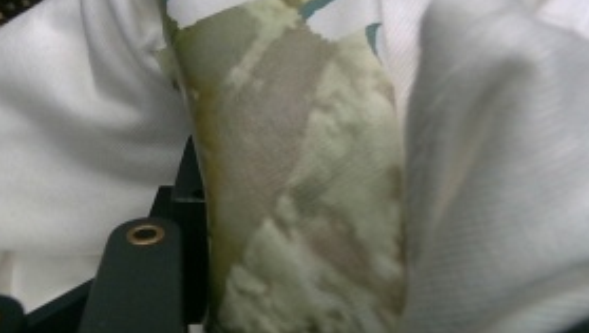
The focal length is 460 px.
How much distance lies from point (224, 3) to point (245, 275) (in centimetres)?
4.9

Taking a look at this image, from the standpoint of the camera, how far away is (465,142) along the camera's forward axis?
6.9 cm

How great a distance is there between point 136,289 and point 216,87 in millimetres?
37

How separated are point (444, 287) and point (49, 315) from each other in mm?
55

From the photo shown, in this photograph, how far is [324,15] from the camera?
0.270 ft

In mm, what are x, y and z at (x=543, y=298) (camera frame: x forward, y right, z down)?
(62, 31, 16)

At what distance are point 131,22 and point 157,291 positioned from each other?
6.0 centimetres

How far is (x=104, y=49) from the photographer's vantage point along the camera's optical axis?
0.10m

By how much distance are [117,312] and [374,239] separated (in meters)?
0.04

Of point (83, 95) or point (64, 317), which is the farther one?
point (83, 95)

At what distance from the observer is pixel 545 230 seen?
0.201 feet

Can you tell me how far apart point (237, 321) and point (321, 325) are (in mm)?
14

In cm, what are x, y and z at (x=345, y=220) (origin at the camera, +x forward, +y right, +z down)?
(7.6, 0.8, 0.9)

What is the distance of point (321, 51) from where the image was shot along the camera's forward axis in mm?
81

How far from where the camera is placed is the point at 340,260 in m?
0.08

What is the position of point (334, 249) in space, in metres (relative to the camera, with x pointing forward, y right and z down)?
(0.076, 0.006, 0.013)

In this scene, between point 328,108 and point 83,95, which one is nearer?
point 328,108

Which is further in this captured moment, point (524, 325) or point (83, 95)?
point (83, 95)

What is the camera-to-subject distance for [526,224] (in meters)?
0.06

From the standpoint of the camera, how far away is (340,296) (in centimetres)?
7.5

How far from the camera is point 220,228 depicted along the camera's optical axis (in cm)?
7.9
